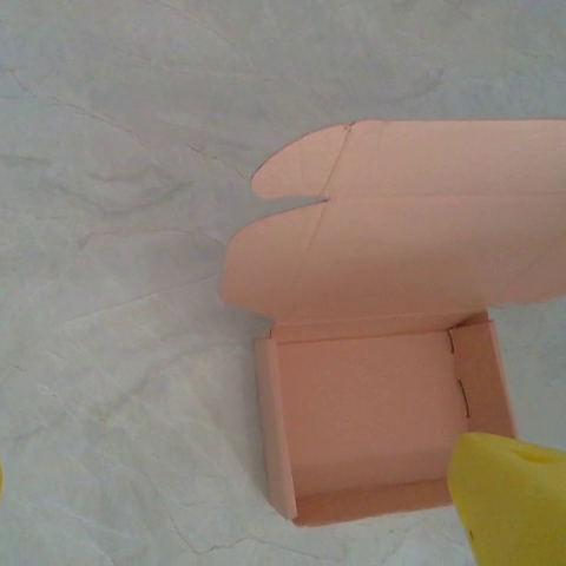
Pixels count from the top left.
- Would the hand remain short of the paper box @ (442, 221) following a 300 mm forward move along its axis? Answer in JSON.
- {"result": false}
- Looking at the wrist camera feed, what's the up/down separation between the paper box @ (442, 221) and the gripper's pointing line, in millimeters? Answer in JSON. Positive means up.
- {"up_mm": 6}
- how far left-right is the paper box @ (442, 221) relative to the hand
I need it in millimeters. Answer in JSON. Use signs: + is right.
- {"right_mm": 102}
